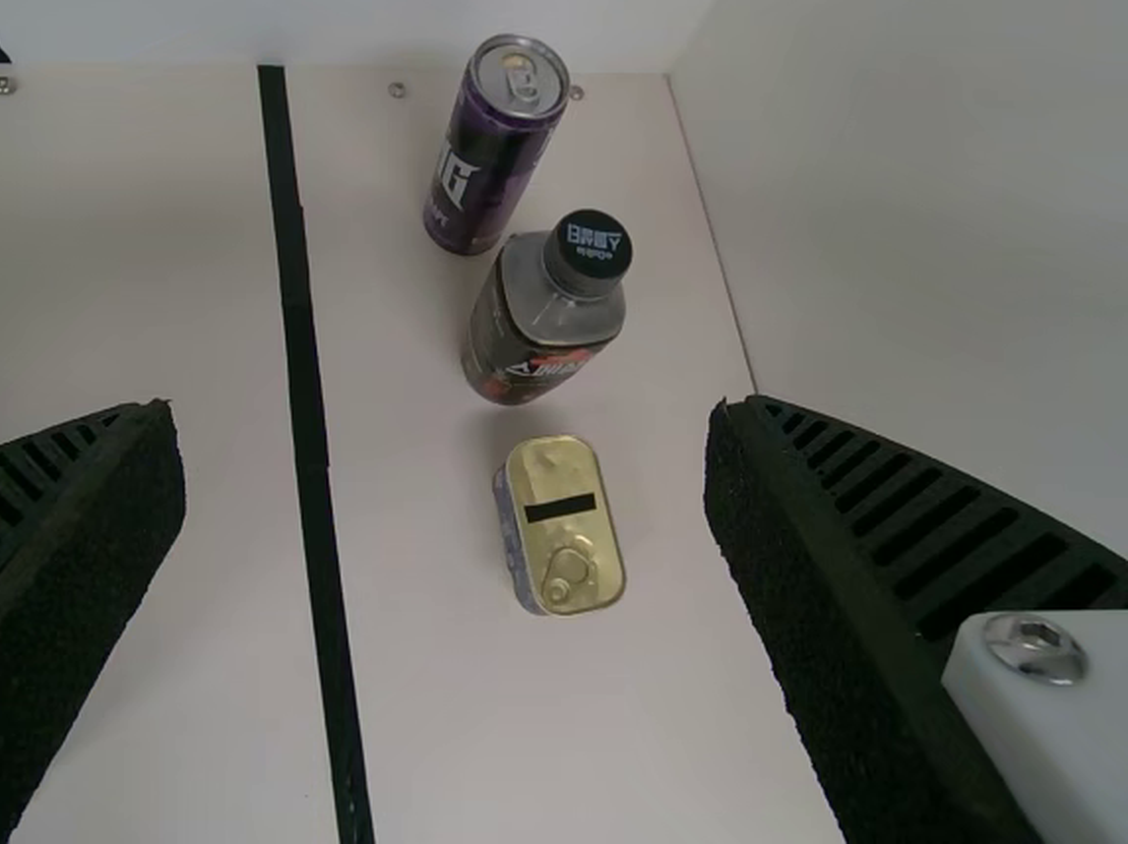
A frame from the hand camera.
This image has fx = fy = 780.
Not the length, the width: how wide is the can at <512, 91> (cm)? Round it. 5
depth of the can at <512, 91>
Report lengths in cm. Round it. 40
